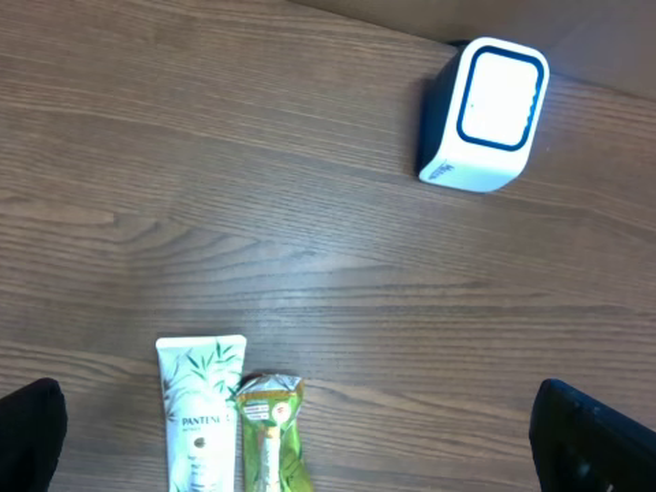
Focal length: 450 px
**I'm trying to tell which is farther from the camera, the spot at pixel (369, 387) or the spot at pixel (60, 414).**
The spot at pixel (369, 387).

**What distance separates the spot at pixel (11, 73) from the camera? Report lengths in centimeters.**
37.7 centimeters.

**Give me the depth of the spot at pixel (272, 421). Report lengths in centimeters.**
34.1 centimeters.

